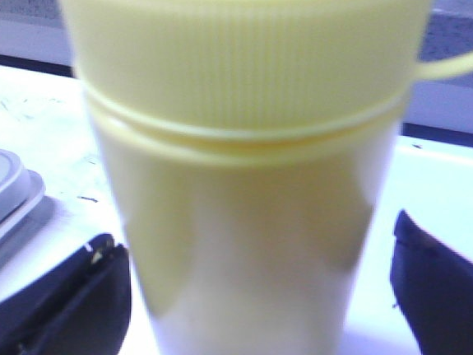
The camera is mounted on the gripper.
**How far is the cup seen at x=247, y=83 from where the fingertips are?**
2.0 inches

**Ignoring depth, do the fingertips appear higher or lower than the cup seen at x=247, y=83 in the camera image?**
lower

